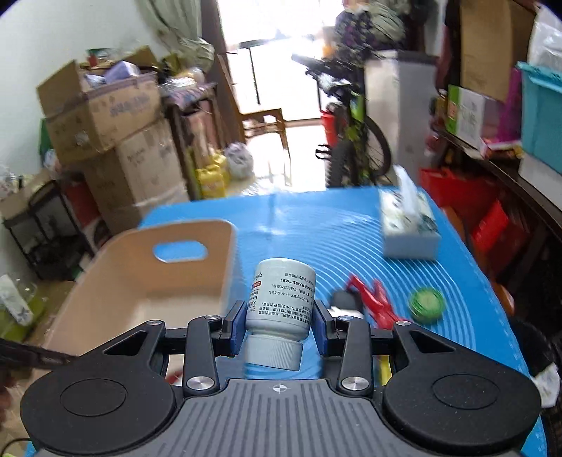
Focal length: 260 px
**Question:** How far into the scene is the white pill bottle near (x=281, y=299), counting from the camera? Reply in plain English.
**Answer:** In camera coordinates, the white pill bottle near (x=281, y=299) has a depth of 12 centimeters.

**Question:** Depth-wise, which is further back, the tissue box near (x=407, y=225) or the red toy near (x=372, y=299)? Reply in plain English.
**Answer:** Between the red toy near (x=372, y=299) and the tissue box near (x=407, y=225), the one that lies farther from the camera is the tissue box.

**Question:** I want to know how far the green round tin near (x=425, y=303) is from the red toy near (x=372, y=299). Reply in plain English.
**Answer:** A straight line from the green round tin near (x=425, y=303) to the red toy near (x=372, y=299) would be 9 centimeters long.

**Question:** What's the distance between the tissue box near (x=407, y=225) and the white pill bottle near (x=281, y=299)? Reply in plain English.
**Answer:** The Euclidean distance from the tissue box near (x=407, y=225) to the white pill bottle near (x=281, y=299) measures 32 centimeters.

**Question:** the depth at the bin near (x=147, y=274)? Reply in plain English.
**Answer:** From the viewpoint of this photo, the bin near (x=147, y=274) is 37 centimeters away.

**Question:** what is distance of pixel (x=91, y=416) to the camera
Reply in plain English.
**Answer:** The z-distance from the camera to pixel (x=91, y=416) is 4 centimeters.

**Question:** Which one's nearer, pixel (x=408, y=144) or the green round tin near (x=425, y=303)? Reply in plain English.
**Answer:** Between pixel (x=408, y=144) and the green round tin near (x=425, y=303), the one more in the foreground is the green round tin near (x=425, y=303).

